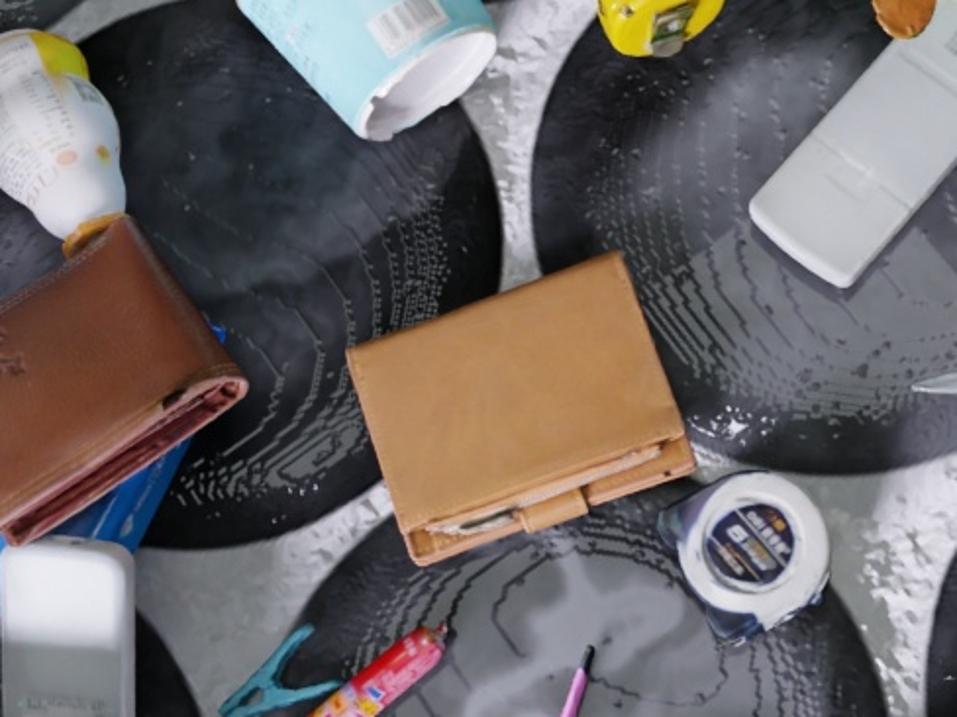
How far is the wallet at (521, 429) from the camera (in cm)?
78.3
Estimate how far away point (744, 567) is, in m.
0.737
